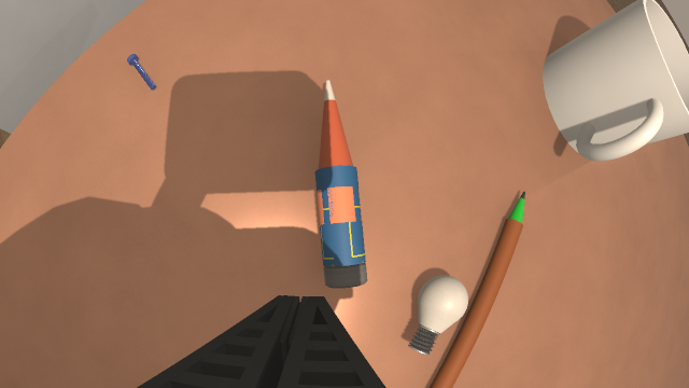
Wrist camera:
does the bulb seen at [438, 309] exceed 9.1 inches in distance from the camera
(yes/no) No.
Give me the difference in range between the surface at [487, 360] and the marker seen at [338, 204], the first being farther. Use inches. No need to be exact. The front-to-back separation from the marker seen at [338, 204] back to the surface at [487, 360] is 1 inch.
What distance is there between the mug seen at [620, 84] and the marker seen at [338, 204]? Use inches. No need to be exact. Going straight from the mug seen at [620, 84] to the marker seen at [338, 204] covers 7 inches.
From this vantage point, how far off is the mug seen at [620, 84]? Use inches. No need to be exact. Relative to the camera, the mug seen at [620, 84] sits at a depth of 5 inches.
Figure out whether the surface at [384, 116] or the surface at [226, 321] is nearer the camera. Comparing the surface at [226, 321] and the surface at [384, 116], the smaller distance from the camera belongs to the surface at [226, 321].
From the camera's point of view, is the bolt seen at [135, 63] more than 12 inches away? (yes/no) No.
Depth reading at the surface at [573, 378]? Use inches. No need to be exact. The distance from the camera to the surface at [573, 378] is 7 inches.
